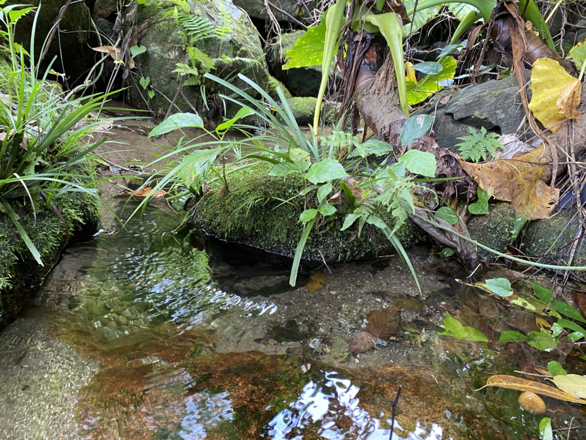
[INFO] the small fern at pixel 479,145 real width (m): 0.117
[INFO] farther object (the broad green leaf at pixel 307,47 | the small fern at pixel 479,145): broad green leaf
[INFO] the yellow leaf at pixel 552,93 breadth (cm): 13.6
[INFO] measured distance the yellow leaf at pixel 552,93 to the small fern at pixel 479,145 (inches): 9.8
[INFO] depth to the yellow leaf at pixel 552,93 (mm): 1103
